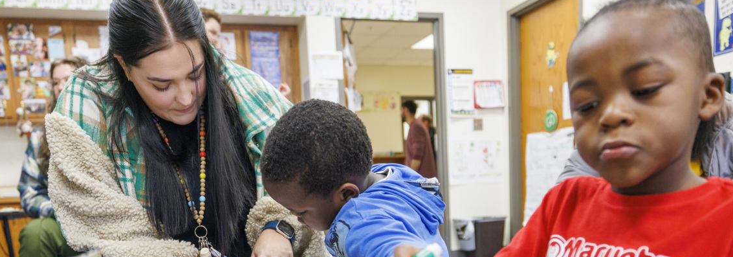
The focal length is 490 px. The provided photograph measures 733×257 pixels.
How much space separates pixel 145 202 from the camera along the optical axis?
3.20ft

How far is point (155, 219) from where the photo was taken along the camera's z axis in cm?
95

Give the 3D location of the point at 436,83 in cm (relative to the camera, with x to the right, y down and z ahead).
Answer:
(54, -35, 391)

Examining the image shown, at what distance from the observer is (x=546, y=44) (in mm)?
3607

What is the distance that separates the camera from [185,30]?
92 cm

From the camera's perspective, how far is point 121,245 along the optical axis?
0.87 m

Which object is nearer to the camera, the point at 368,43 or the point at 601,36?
the point at 601,36

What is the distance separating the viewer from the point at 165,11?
0.89m

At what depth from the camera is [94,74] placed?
3.44 feet

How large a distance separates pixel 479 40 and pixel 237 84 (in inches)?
125

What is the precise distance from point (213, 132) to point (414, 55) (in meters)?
6.40

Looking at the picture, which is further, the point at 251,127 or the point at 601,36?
the point at 251,127

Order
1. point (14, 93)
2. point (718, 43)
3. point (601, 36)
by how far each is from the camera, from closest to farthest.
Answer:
point (601, 36) < point (718, 43) < point (14, 93)

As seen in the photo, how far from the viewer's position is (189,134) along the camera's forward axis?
3.62ft

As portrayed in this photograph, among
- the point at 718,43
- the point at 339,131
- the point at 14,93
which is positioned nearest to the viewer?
the point at 339,131

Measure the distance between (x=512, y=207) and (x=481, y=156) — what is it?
47cm

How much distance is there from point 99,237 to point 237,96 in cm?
40

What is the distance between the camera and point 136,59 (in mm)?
905

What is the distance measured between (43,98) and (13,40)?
1.42 ft

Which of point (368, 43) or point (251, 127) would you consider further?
point (368, 43)

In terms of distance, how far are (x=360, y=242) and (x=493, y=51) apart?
359 cm

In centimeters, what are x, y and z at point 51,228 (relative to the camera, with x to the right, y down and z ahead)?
(-119, 38, 179)

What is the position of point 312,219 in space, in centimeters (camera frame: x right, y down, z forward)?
(-9, 16, 85)
